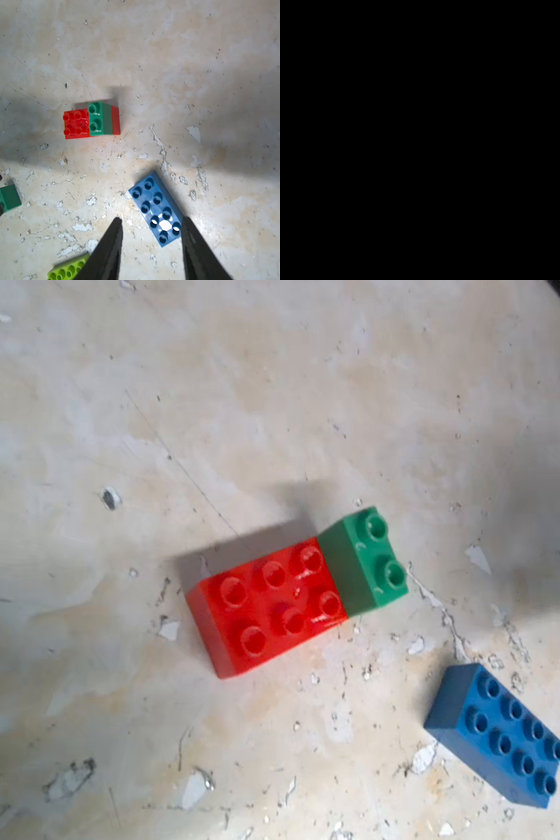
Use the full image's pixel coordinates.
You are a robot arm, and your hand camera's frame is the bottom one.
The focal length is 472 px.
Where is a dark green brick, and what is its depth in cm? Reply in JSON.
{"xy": [363, 563], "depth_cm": 16.5}
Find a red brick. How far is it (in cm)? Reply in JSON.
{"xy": [269, 605], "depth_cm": 16.4}
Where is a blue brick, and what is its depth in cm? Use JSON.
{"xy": [499, 734], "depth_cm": 19.9}
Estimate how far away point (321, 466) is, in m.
0.207
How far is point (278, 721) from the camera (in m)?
0.178
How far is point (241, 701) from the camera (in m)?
0.172
